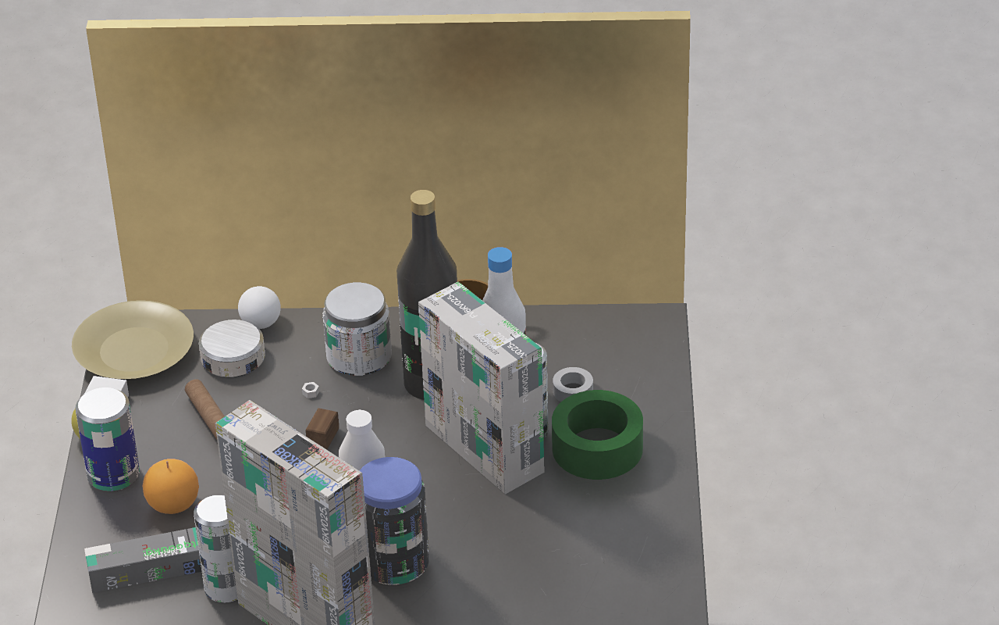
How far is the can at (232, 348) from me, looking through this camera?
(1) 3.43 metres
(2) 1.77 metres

(1)

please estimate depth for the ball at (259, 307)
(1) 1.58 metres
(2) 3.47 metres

(2)

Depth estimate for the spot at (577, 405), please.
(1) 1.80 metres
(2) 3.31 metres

(2)

